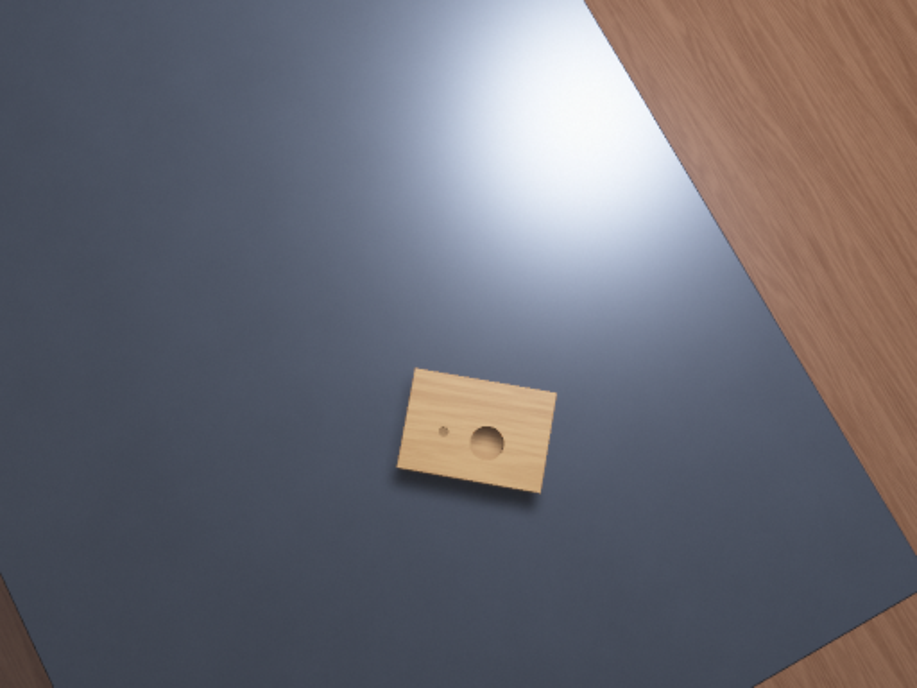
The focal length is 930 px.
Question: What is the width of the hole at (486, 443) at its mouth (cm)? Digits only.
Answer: 2.8

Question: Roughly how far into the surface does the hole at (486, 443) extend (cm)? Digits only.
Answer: 1.3

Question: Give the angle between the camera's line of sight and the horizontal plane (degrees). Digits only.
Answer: 82

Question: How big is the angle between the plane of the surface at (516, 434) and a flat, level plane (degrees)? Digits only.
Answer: 0

